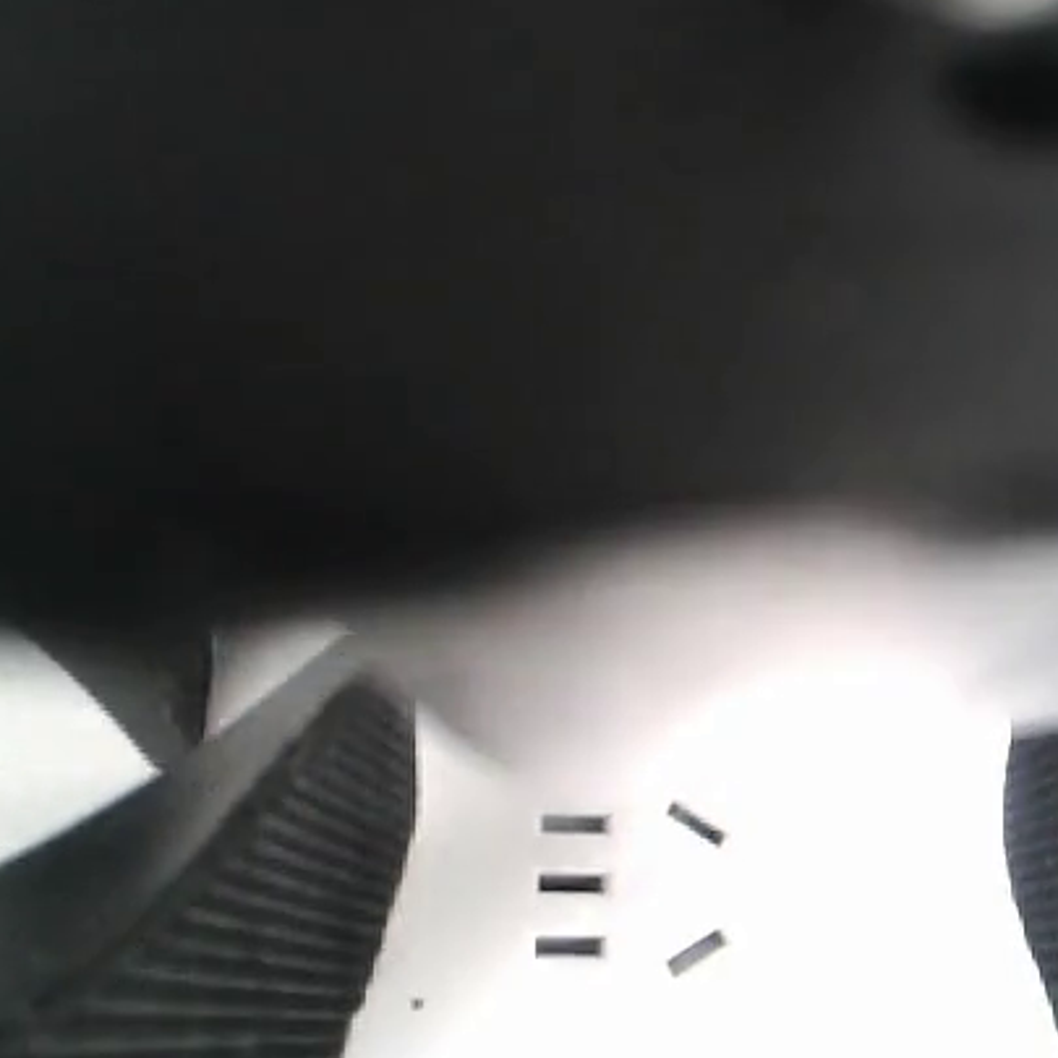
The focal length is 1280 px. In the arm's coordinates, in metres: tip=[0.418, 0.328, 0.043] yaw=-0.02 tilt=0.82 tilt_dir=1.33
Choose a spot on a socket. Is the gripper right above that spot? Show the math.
Socket: at (620, 886)
Spot straight below the gripper: (639, 847)
Error right in the picture ≈ -0.002 m
Error up in the picture ≈ -0.004 m
Picture right, in the arm's axes = (cos(yaw), sin(yaw)) = (cos(-0.02), sin(-0.02)) = (1.000, -0.020)
Picture up, in the arm's axes = (-sin(yaw), cos(yaw)) = (0.020, 1.000)
Move = error right × picture right + error up × picture up = -0.002 × (1.000, -0.020) + (-0.004) × (0.020, 1.000) = (-0.002, -0.004) m
Goal = tip + move = (0.418, 0.328) + (-0.002, -0.004) = (0.416, 0.324) m
Length of the move = √((-0.002)² + (-0.004)²) = 0.004 m
Lined up (within 0.02 m)? 0.004 < 0.02, so yes
